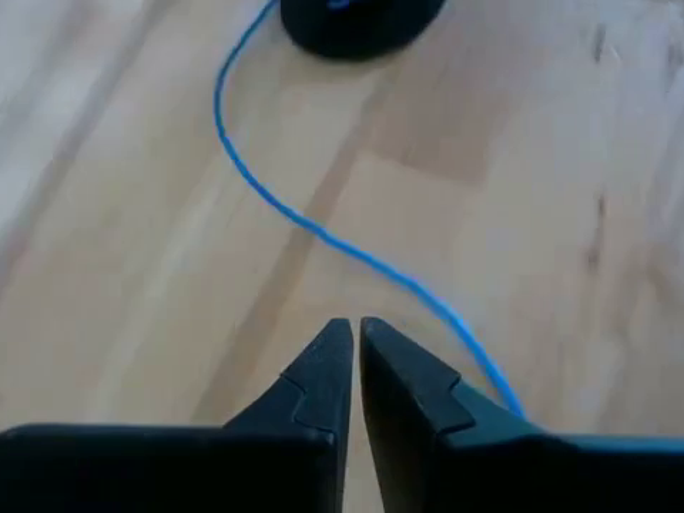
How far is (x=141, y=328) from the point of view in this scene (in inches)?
7.04

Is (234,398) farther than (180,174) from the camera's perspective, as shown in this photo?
No

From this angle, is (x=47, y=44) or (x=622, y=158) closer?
(x=622, y=158)

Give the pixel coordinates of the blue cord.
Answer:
[479, 354]

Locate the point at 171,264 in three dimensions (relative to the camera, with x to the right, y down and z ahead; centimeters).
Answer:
(-7.0, 0.3, 18.5)

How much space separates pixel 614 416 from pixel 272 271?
4.63 inches

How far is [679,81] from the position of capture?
16.3 cm

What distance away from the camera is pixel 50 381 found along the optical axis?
18.0cm

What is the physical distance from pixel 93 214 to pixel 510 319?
0.589ft

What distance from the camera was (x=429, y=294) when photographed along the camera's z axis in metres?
0.16

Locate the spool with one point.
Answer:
[361, 22]

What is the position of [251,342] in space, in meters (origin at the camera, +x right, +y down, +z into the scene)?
(-0.033, 0.032, 0.167)

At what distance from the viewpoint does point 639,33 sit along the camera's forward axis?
0.17 meters

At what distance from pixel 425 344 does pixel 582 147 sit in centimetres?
8.6

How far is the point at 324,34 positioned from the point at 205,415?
0.16 m

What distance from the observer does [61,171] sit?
8.50 inches

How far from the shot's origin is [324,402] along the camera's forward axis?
6.5cm

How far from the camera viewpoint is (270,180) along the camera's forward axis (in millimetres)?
187
